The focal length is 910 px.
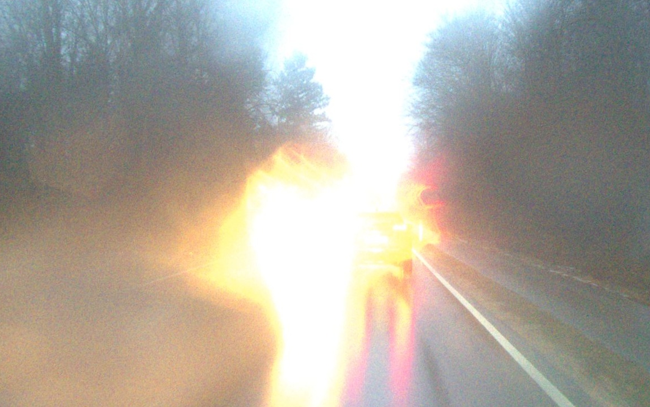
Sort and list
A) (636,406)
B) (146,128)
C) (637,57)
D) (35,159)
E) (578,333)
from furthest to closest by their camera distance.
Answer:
1. (146,128)
2. (35,159)
3. (637,57)
4. (578,333)
5. (636,406)

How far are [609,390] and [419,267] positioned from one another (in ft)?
42.5

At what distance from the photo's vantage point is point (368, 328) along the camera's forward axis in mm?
20853

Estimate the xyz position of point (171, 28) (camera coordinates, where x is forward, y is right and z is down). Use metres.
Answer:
(55.91, -9.25, -10.07)

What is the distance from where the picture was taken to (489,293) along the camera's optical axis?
17460 millimetres

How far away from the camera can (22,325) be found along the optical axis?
13474 mm

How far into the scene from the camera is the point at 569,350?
10.2 meters

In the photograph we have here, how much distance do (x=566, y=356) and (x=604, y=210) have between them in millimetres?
31042

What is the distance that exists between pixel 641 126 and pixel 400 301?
13582 mm

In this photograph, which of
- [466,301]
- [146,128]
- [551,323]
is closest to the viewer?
[551,323]

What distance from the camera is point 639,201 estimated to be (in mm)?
41034

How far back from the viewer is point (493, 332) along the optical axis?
38.2ft

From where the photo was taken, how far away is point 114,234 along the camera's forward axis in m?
41.5

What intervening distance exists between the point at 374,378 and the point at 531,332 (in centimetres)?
913

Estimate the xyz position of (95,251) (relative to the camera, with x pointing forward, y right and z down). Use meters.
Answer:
(41.33, -10.20, 2.05)

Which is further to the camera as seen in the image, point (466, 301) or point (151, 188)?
point (151, 188)

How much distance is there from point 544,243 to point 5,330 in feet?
108

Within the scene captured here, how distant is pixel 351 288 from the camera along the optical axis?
20928 mm

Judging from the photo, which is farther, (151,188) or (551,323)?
(151,188)

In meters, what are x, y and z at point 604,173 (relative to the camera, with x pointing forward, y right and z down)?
(43.44, 13.67, -1.38)

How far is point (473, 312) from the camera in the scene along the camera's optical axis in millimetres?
14128

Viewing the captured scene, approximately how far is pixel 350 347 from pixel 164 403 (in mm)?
13767

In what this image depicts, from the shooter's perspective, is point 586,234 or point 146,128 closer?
point 586,234
